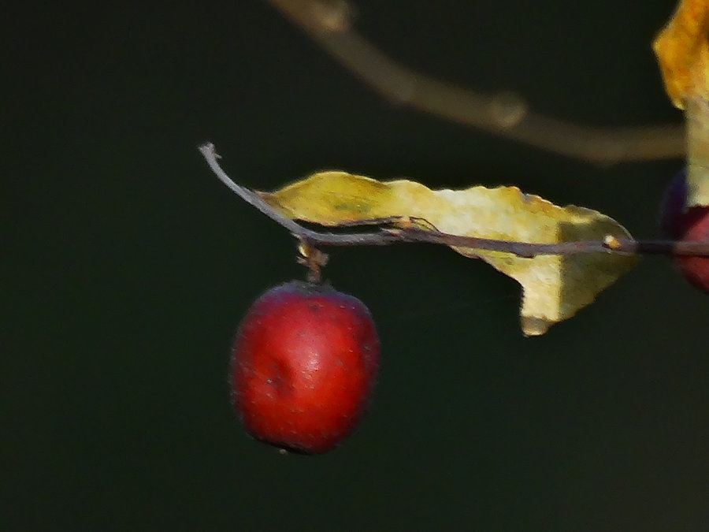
the ripe red fruit near (303, 366) measured width ... 1 centimetre
length (the yellow leaf fragment near (480, 221)) ... 2 centimetres
